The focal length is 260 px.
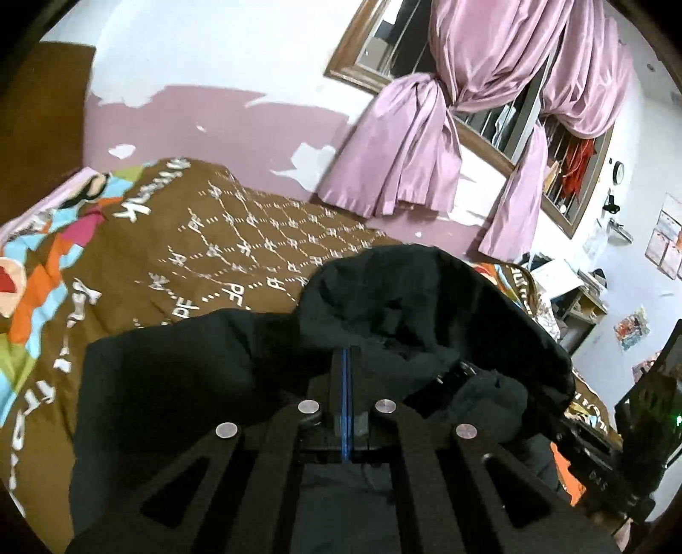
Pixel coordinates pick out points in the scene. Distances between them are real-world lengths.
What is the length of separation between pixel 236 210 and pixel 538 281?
138.9cm

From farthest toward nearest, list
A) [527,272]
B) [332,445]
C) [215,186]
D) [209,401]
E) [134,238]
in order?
[527,272] > [215,186] > [134,238] > [209,401] > [332,445]

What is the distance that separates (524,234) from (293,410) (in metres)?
1.35

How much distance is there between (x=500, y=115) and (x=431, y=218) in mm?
673

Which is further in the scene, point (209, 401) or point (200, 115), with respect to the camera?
point (200, 115)

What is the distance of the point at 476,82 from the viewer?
643mm

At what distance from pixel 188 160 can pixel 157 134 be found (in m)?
0.30

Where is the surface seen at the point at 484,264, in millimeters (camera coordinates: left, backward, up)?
(-638, -1066, 105)

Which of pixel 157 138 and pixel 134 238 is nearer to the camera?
pixel 134 238

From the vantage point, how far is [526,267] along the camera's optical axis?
117.6 centimetres

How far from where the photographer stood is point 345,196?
82.7 centimetres

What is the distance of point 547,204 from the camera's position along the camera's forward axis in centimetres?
107.3

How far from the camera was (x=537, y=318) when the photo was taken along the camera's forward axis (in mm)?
954

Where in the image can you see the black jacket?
(179, 375)

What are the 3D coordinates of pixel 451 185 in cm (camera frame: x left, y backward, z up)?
(-40.2, -86.5, 37.8)

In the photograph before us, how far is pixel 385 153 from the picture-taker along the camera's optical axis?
74.2 centimetres

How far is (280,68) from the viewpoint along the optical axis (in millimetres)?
578

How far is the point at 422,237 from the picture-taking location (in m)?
1.05
